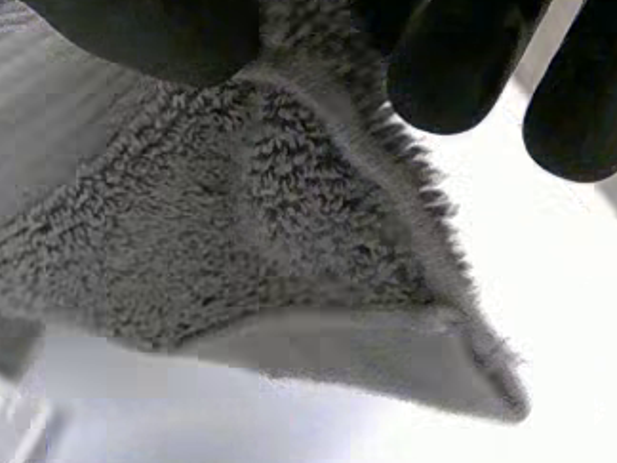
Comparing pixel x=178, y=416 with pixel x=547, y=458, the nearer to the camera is pixel x=178, y=416.
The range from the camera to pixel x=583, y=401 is 49.4 cm.
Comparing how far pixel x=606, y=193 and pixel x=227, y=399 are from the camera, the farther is pixel x=606, y=193.
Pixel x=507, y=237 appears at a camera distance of 55.9 cm.
